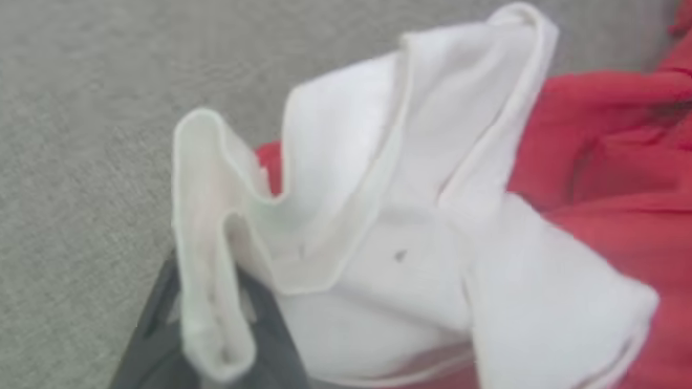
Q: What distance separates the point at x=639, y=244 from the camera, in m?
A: 0.146m
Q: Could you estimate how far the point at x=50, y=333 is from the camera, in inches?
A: 5.3in
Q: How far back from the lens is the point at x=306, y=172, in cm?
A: 9.0cm
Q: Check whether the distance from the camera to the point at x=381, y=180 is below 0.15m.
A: yes
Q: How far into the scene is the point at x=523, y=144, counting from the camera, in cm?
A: 16.2cm
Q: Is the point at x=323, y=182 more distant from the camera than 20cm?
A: no
